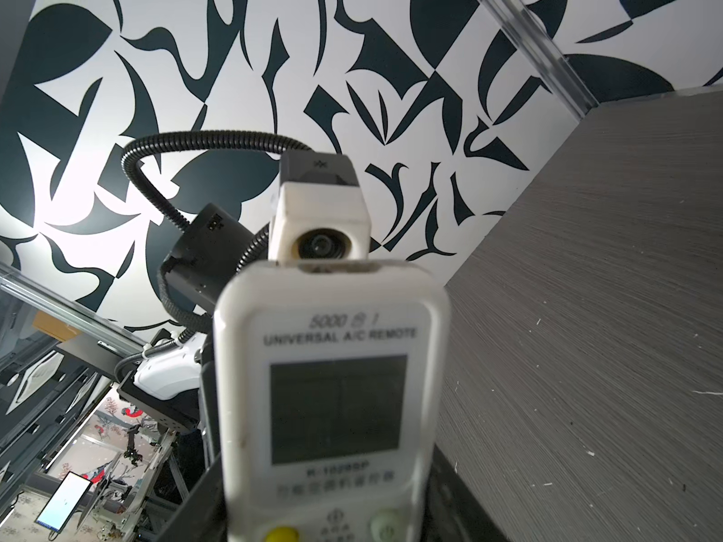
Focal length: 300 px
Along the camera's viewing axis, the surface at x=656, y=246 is 42.8cm out.
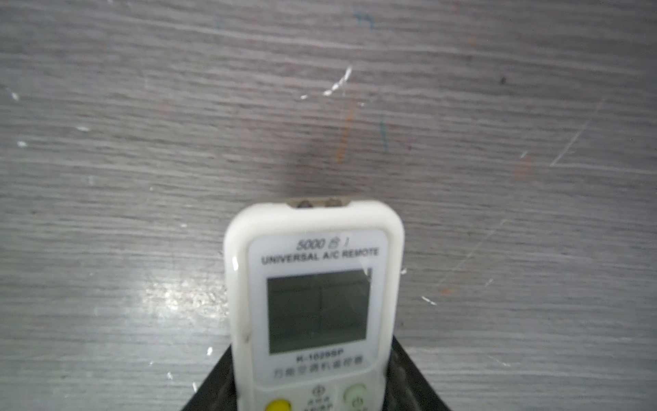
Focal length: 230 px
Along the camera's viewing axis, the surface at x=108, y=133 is 7.9cm out.
